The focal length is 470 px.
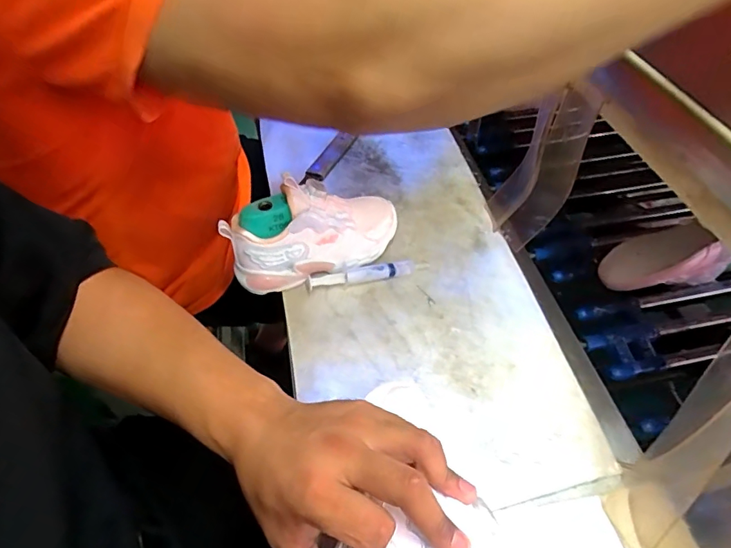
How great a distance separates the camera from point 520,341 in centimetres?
48.2

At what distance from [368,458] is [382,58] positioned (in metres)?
0.230

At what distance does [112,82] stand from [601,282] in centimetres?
55.5

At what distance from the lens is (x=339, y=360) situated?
474 mm

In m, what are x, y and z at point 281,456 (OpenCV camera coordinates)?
(-0.051, 0.112, 0.290)

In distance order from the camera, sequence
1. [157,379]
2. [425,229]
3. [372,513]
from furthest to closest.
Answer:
[425,229] → [157,379] → [372,513]

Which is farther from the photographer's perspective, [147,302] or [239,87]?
[147,302]

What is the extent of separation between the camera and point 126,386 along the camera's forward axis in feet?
1.167

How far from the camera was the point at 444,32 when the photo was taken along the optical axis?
0.801 ft

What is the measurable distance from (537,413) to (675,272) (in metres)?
0.268

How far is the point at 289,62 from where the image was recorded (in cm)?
28.5

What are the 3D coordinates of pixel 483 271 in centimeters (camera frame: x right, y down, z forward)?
(13.6, -0.3, 54.6)

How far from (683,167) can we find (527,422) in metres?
0.242

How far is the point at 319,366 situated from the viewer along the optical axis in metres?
0.473

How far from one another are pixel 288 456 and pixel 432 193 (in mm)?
437

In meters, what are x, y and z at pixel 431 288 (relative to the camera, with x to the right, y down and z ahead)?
(0.074, 0.016, 0.531)

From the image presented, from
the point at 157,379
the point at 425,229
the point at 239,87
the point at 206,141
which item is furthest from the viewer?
the point at 425,229

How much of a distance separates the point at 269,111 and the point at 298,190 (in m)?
0.162

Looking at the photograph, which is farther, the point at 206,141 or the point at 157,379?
the point at 206,141

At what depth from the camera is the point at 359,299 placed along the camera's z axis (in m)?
0.526

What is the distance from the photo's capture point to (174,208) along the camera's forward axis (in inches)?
23.74

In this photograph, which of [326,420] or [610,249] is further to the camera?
[610,249]

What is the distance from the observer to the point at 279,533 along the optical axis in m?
0.293
